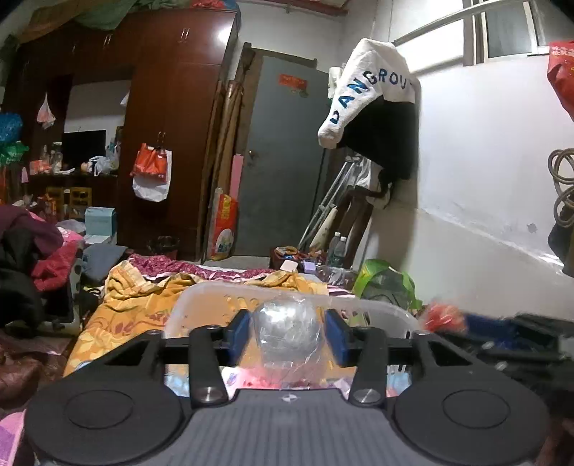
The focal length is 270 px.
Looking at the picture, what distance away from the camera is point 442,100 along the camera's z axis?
87.9 cm

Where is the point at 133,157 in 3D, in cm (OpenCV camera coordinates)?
(-127.4, -80.3, 185.3)

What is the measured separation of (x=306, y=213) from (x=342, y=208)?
93.9cm

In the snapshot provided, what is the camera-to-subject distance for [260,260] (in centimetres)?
251.3

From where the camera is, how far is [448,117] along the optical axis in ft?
2.813

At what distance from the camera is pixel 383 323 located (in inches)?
13.33

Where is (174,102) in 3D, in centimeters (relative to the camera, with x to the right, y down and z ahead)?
(-90.0, -122.3, 175.8)

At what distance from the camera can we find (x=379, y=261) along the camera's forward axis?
1.260 meters

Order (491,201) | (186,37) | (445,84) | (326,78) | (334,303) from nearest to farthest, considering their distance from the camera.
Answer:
1. (334,303)
2. (491,201)
3. (445,84)
4. (186,37)
5. (326,78)

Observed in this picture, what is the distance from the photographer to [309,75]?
2.109m

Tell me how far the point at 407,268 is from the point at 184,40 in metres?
2.324

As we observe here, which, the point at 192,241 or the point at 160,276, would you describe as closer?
the point at 160,276

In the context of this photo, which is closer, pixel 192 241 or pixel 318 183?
pixel 192 241

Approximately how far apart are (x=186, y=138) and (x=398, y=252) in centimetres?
176.5

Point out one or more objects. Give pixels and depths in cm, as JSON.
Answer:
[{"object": "orange patterned blanket", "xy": [133, 305], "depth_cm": 81.8}]

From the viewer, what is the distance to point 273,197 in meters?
2.495

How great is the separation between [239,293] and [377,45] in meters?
1.234

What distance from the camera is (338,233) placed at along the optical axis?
1531 mm
